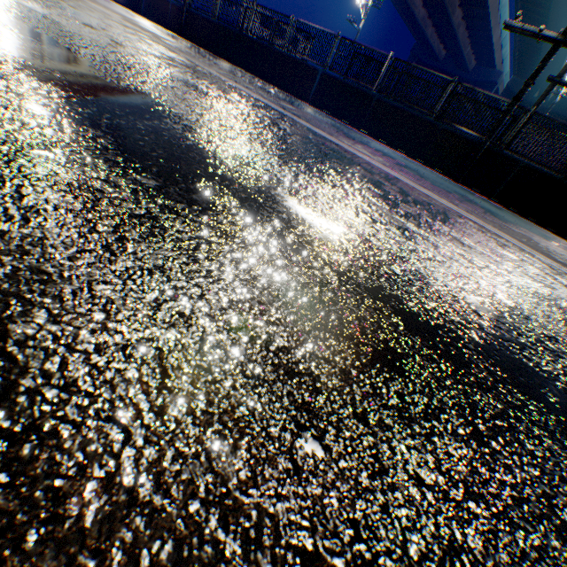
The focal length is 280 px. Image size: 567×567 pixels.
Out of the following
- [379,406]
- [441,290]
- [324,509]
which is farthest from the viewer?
[441,290]

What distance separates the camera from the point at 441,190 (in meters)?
5.91

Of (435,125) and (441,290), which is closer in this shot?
(441,290)

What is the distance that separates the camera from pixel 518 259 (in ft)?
10.3

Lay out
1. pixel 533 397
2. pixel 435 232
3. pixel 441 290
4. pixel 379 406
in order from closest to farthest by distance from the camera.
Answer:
pixel 379 406, pixel 533 397, pixel 441 290, pixel 435 232

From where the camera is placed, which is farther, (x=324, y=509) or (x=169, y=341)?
(x=169, y=341)

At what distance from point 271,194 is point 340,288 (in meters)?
0.81

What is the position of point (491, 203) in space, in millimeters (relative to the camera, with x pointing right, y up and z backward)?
(6487, 2503, -8852)

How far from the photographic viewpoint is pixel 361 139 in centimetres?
855

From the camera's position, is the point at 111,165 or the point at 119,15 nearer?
the point at 111,165

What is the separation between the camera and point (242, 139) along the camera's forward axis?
245 cm

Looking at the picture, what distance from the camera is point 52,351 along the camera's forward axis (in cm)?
52

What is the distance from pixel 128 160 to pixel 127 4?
2596 centimetres

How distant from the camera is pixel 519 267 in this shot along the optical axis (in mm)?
2814

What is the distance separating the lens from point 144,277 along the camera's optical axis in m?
0.76

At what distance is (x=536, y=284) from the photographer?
8.19ft

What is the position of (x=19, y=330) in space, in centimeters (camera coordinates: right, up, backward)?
(-49, -9, -53)

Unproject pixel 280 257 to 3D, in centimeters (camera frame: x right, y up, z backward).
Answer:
(-1, 10, -112)

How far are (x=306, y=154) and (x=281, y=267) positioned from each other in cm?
241

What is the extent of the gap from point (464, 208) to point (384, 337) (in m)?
5.04

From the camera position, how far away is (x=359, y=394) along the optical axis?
2.40 ft

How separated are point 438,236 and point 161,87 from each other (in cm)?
304

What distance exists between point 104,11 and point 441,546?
12.5 metres
